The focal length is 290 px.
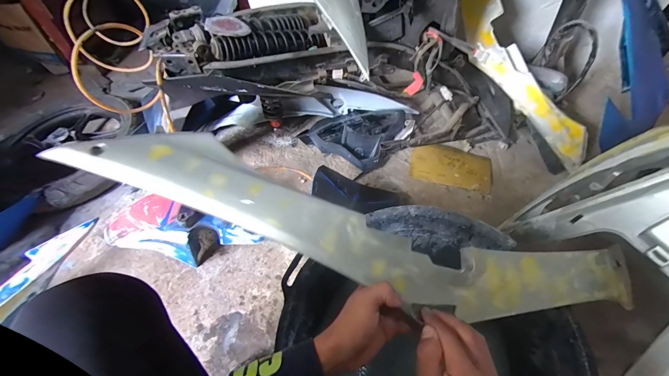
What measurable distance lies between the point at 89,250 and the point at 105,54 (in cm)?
86.6

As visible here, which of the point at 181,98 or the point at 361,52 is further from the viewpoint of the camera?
the point at 181,98

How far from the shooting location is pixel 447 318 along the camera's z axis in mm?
315

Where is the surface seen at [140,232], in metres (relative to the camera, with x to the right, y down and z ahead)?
(-0.457, 0.106, 0.686)

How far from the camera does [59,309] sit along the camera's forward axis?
0.312m

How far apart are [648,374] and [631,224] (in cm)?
24.7

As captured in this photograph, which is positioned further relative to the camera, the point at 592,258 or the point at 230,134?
the point at 230,134

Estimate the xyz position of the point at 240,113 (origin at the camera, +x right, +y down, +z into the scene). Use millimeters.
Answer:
(-321, -255, 1001)

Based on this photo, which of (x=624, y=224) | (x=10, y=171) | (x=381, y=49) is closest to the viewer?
(x=624, y=224)

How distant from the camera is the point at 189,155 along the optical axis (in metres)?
0.310

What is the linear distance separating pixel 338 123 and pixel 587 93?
0.892m

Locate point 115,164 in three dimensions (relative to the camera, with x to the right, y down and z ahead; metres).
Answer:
(-0.226, -0.024, 0.301)

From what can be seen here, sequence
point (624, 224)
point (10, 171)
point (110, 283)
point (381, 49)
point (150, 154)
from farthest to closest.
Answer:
point (10, 171), point (381, 49), point (624, 224), point (110, 283), point (150, 154)

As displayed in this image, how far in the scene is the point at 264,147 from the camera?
38.58 inches

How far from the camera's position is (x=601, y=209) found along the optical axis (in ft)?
1.584

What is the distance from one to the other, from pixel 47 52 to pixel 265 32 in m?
1.057

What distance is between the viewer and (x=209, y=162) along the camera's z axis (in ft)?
1.021

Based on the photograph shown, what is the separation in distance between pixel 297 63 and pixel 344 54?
98mm

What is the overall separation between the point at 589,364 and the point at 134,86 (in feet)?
5.042

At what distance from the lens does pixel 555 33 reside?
30.45 inches

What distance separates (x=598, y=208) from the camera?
487 millimetres

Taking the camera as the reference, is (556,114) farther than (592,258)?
Yes

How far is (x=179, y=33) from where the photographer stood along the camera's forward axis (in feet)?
1.816
